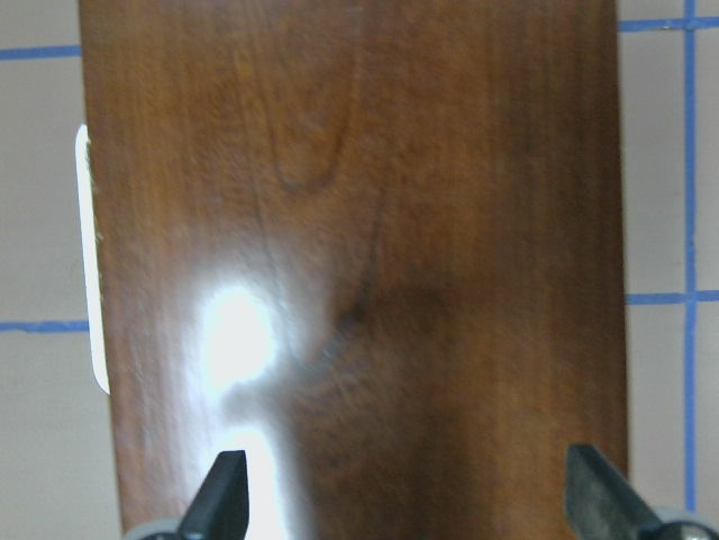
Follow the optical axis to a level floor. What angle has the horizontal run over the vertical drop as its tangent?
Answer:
4 degrees
